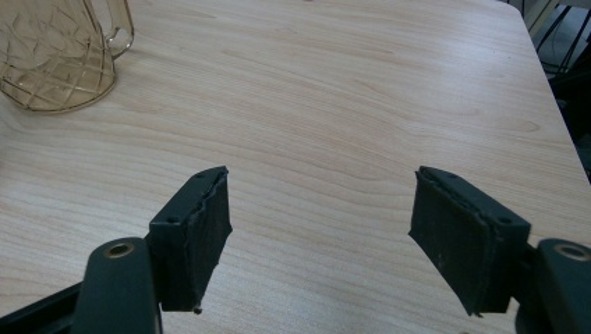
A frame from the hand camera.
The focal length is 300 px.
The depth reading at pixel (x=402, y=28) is 308 mm.
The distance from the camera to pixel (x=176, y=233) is 66 mm.
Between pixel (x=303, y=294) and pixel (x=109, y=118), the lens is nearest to pixel (x=303, y=294).
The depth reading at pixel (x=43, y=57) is 183 mm.
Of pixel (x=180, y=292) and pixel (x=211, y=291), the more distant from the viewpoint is pixel (x=211, y=291).
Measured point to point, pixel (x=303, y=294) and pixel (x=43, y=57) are 205 mm apart.
